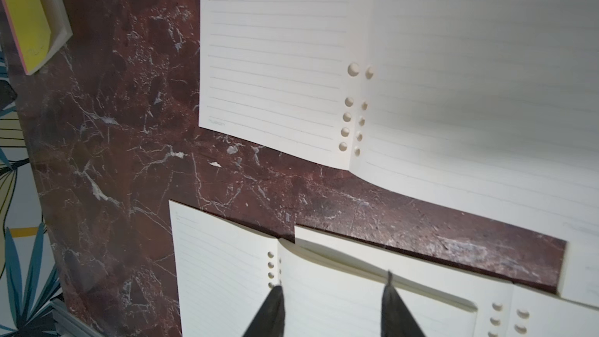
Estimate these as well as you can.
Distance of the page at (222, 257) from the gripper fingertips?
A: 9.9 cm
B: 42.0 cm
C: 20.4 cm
C
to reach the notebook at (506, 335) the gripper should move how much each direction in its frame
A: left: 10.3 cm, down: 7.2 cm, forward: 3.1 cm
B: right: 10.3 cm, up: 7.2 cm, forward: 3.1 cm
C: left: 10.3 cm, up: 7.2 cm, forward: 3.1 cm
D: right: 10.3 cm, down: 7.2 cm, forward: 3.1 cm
D
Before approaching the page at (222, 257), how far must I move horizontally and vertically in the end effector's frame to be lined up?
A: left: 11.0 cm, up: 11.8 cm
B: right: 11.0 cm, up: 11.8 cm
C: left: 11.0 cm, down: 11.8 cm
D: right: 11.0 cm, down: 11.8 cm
C
